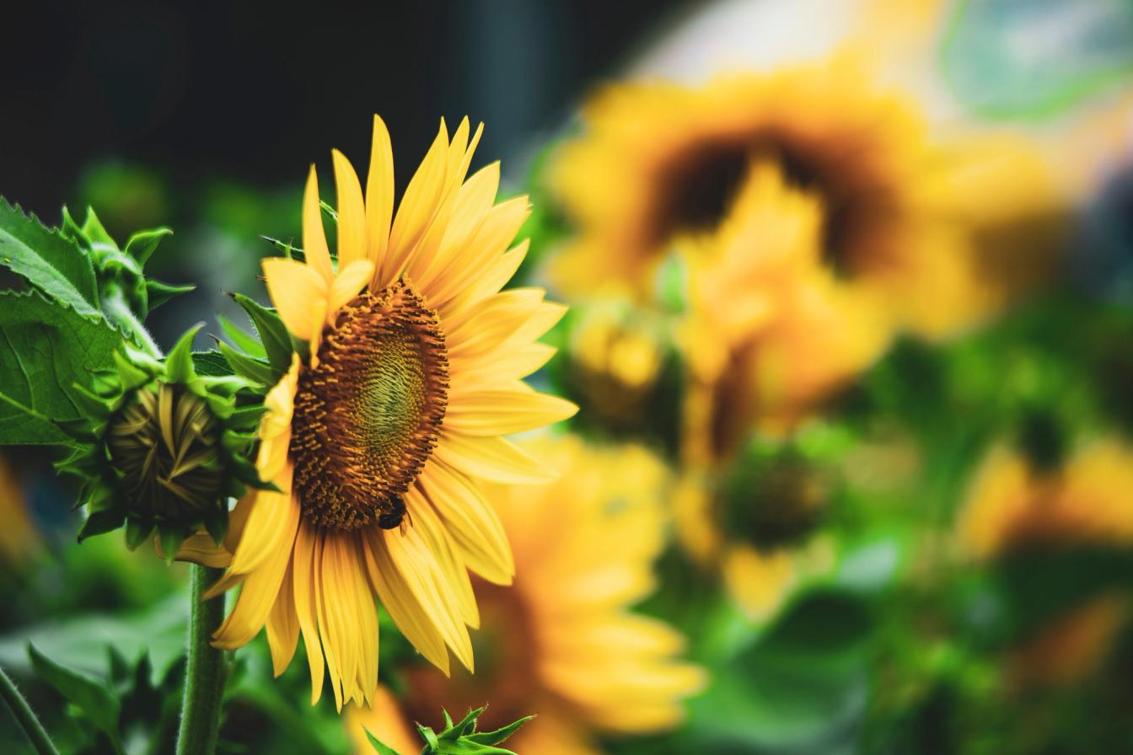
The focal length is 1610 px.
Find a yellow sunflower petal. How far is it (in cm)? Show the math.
Location: (307, 603)
Endpoints: (300, 522), (314, 703)
Size in pixels = sqrt((314 - 300)**2 + (703 - 522)**2) = 182 px
Actual size ~ 5.6 cm
Depth = focal length * actual size / size in pixels = 1610 * 5.6 / 182 = 49.5 cm
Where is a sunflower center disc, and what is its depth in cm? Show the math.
Location: (369, 411)
Endpoints: (335, 529), (404, 284)
Size in pixels = sqrt((404 - 335)**2 + (529 - 284)**2) = 255 px
Actual size ~ 8.2 cm
Depth = focal length * actual size / size in pixels = 1610 * 8.2 / 255 = 51.8 cm
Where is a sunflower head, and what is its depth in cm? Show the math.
Location: (164, 448)
Endpoints: (131, 546), (198, 326)
Size in pixels = sqrt((198 - 131)**2 + (546 - 326)**2) = 230 px
Actual size ~ 6.6 cm
Depth = focal length * actual size / size in pixels = 1610 * 6.6 / 230 = 46.2 cm
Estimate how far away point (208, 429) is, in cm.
45.7
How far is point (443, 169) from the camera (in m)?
0.494
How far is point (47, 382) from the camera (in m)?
0.490
